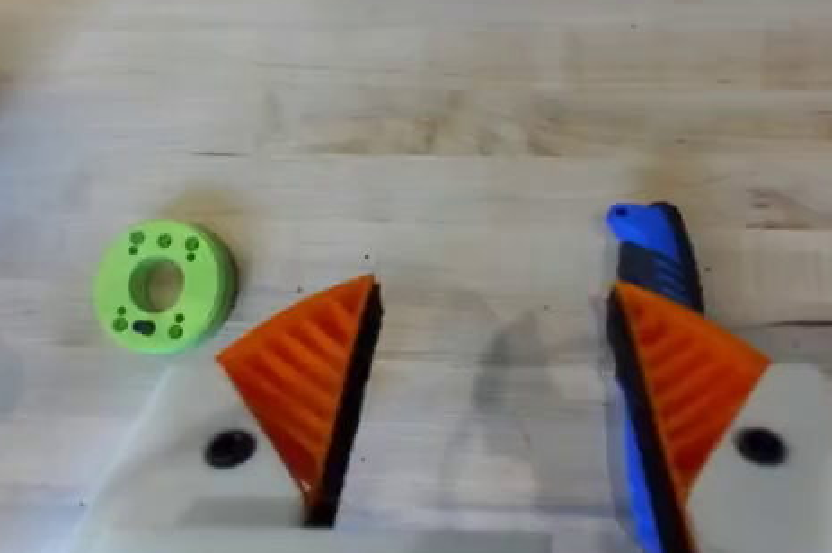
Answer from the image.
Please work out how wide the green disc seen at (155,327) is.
4 inches
